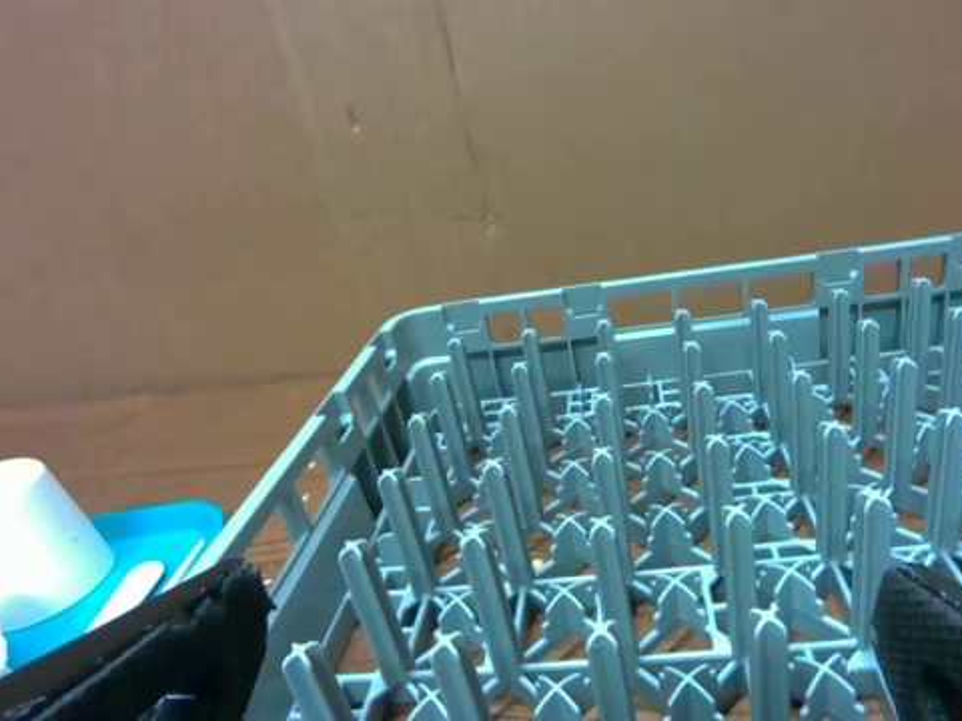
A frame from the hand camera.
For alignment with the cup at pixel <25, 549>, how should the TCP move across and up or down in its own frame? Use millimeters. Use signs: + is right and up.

[-328, -194]

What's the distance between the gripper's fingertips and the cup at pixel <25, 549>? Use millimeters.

444

